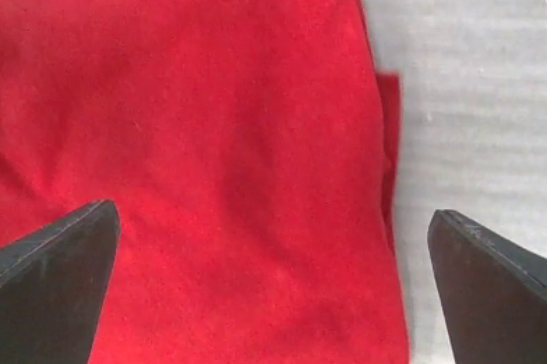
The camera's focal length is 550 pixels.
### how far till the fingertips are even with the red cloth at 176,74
11.3 centimetres more.

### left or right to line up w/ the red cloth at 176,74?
Left.

